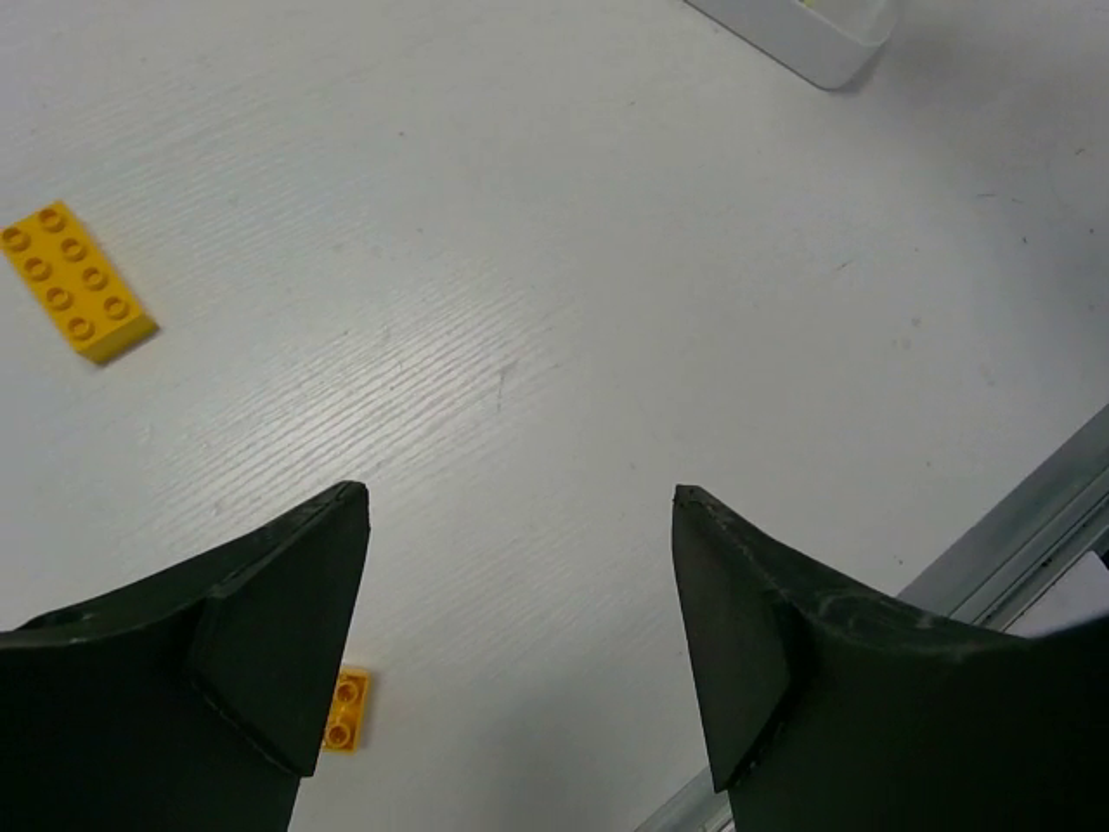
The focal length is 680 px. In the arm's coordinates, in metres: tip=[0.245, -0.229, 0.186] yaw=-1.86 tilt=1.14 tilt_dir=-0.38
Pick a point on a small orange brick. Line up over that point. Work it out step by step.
Small orange brick: at (347, 708)
Where the gripper would land: (454, 548)
Offset right in the picture ≈ -0.043 m
Offset up in the picture ≈ -0.067 m
Picture right, in the arm's axes = (cos(yaw), sin(yaw)) = (cos(-1.86), sin(-1.86)) = (-0.285, -0.958)
Picture up, in the arm's axes = (-sin(yaw), cos(yaw)) = (0.958, -0.285)
Move = offset right × picture right + offset up × picture up = -0.043 × (-0.285, -0.958) + (-0.067) × (0.958, -0.285) = (-0.052, 0.060) m
Goal = tip + move = (0.245, -0.229) + (-0.052, 0.060) = (0.193, -0.169) m
Distance to move = √((-0.052)² + 0.060²) = 0.079 m
Lined up before the move (within 0.02 m)? 0.079 ≥ 0.02, so no
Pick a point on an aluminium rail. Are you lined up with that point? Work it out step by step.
Aluminium rail: at (1040, 503)
Where the gripper would land: (454, 548)
Offset right in the picture ≈ 0.325 m
Offset up in the picture ≈ 0.030 m
Picture right, in the arm's axes = (cos(yaw), sin(yaw)) = (cos(-1.86), sin(-1.86)) = (-0.285, -0.958)
Picture up, in the arm's axes = (-sin(yaw), cos(yaw)) = (0.958, -0.285)
Move = offset right × picture right + offset up × picture up = 0.325 × (-0.285, -0.958) + 0.030 × (0.958, -0.285) = (-0.064, -0.320) m
Goal = tip + move = (0.245, -0.229) + (-0.064, -0.320) = (0.181, -0.549) m
Distance to move = √((-0.064)² + (-0.320)²) = 0.326 m
Lined up (within 0.02 m)? 0.326 ≥ 0.02, so no
